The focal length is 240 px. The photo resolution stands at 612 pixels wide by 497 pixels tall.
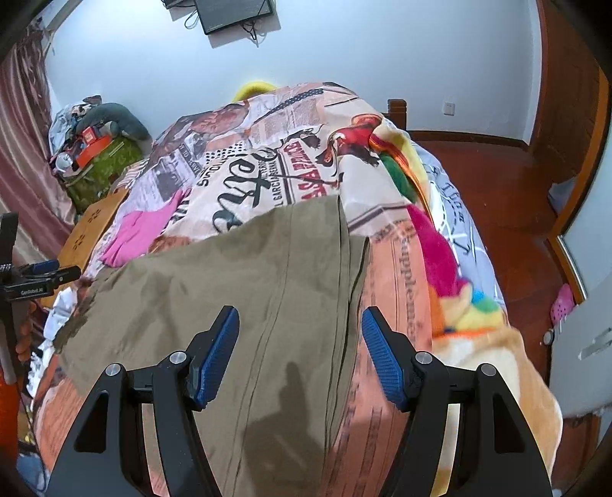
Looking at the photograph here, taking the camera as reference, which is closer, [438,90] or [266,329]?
[266,329]

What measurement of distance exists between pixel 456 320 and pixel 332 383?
0.433 ft

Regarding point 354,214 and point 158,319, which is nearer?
point 158,319

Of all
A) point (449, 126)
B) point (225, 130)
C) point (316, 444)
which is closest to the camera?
point (316, 444)

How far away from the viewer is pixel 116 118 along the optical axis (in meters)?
1.048

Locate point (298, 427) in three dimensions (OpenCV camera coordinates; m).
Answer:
(0.000, 0.138, 0.149)

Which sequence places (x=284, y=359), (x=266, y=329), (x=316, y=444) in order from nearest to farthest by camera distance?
(x=316, y=444) < (x=284, y=359) < (x=266, y=329)

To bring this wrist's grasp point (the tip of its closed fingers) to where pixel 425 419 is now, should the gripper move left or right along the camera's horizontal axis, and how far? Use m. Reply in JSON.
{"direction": "right", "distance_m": 0.034}

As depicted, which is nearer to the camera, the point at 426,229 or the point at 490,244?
the point at 426,229

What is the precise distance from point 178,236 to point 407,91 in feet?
5.048

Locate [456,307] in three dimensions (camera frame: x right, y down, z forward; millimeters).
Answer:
(156, 54, 191)

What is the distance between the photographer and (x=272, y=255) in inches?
11.14

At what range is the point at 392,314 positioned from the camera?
21.2 centimetres

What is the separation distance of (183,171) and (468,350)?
2.372 ft

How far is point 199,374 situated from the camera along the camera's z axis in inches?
2.64

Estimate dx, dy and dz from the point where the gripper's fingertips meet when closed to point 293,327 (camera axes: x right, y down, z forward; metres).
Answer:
(-0.005, 0.035, 0.090)

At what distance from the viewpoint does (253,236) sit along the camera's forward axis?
0.951ft

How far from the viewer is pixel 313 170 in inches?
14.60

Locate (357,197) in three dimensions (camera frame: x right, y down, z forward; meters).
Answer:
(0.076, -0.073, 0.293)

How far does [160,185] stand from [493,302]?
2.477 feet

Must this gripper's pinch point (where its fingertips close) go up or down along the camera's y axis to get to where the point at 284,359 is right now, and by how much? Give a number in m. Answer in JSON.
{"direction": "down", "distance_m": 0.058}

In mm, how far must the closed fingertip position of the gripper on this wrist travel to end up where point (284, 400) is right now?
93

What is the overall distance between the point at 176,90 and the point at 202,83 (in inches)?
7.58

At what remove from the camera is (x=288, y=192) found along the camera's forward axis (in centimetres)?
34.5

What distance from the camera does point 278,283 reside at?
25.7 centimetres

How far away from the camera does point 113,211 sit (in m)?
0.637

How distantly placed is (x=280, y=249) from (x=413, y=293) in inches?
6.27
